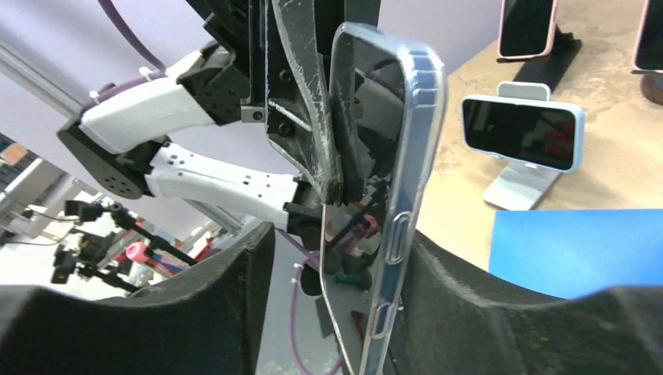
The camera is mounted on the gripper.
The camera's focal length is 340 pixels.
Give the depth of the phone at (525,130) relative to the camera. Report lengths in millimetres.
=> 382 millimetres
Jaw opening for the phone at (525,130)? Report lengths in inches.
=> 2.9 inches
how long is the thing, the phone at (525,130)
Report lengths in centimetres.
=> 14.3 centimetres
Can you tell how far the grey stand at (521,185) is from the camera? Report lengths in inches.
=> 17.2 inches
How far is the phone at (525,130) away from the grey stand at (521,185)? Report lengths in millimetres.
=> 85 millimetres
